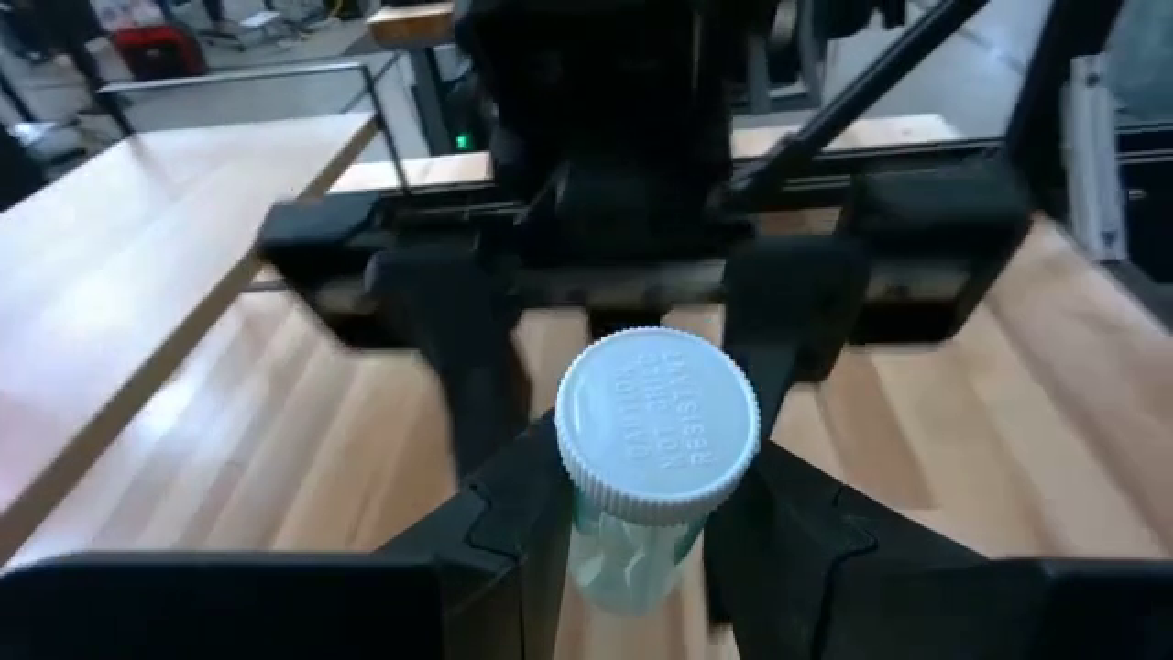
> Teleop here, how wide is the white cap at (657, 420) so I can set the jaws? Measure in centimetres. Number only.
2.7
